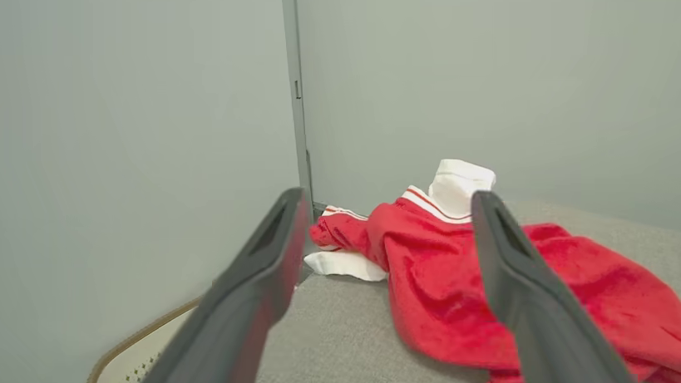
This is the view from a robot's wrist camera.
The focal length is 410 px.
Operator: The garment seen at [437, 286] is how far from the camera?
Robot: 31.9 centimetres.
Operator: Is the surface at [101, 218] nearer to the camera than the surface at [533, 277], or the other way round?
Robot: The surface at [533, 277].
Operator: Tell me the distance from the viewpoint to the surface at [127, 100].
Robot: 52.2 centimetres.
Operator: quick q: the surface at [605, 287] under 10 centimetres from the cam? Write 1 for yes and 0 for no.
Robot: 0
Operator: Can you tell me which is farther away, the surface at [32, 59] or the surface at [331, 31]?
Robot: The surface at [331, 31].
Operator: Compute the depth of the surface at [115, 306] in camera coordinates.
Robot: 58.2 centimetres.
Operator: How far apart, point to point, are the surface at [101, 218] and the surface at [605, 287]?
Robot: 55.9 centimetres.
